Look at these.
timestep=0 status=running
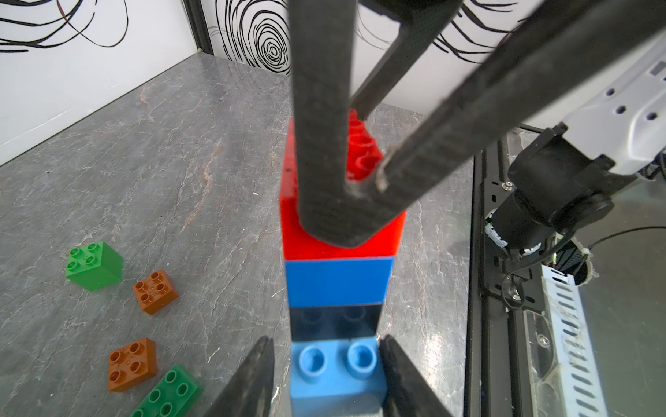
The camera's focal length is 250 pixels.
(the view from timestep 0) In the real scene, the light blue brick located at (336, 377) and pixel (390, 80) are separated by 111 millimeters, point to point.
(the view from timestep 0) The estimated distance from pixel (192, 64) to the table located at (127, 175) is 369 millimeters.
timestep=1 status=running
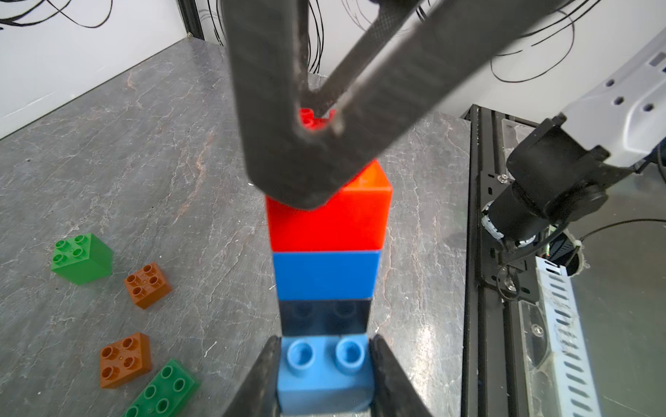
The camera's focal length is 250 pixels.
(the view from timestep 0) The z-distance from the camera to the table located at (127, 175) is 378 millimeters.
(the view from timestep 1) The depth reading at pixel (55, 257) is 235 millimeters.
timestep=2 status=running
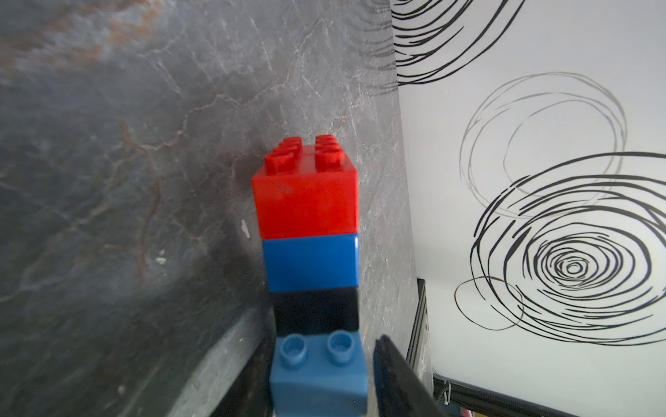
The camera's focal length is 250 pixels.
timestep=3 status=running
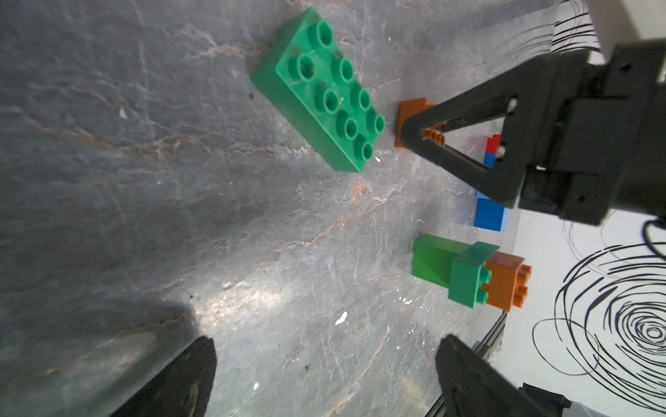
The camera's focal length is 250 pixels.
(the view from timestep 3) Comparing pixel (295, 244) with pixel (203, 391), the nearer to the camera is pixel (203, 391).
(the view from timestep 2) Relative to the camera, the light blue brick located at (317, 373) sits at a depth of 79 millimeters.
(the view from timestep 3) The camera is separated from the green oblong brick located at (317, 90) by 100 millimeters.
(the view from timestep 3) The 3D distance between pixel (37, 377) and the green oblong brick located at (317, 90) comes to 125 millimeters.
